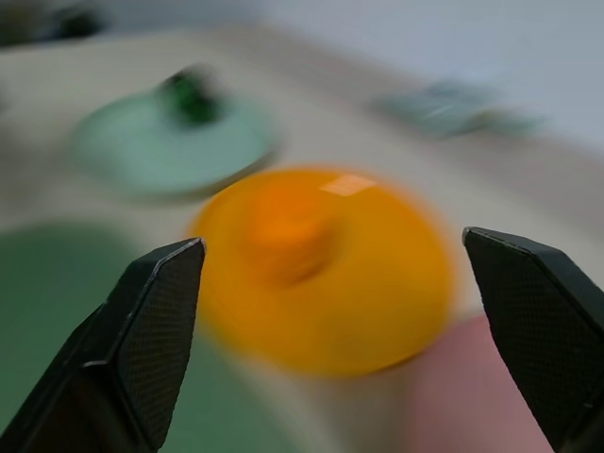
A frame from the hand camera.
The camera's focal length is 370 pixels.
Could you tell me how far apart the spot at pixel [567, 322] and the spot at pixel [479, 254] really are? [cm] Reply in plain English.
Estimated: 3.1 centimetres.
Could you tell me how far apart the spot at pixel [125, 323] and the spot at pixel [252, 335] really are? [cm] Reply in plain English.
Estimated: 17.6 centimetres.
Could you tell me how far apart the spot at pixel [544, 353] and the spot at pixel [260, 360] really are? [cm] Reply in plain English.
Estimated: 17.7 centimetres.
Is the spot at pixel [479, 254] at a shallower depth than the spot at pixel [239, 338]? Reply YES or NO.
YES.
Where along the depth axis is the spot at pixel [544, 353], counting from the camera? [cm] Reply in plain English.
Approximately 6.9 centimetres.
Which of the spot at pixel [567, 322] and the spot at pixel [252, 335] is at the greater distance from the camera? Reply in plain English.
The spot at pixel [252, 335] is further away.
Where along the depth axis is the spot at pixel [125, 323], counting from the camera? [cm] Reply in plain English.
6.0 centimetres from the camera.
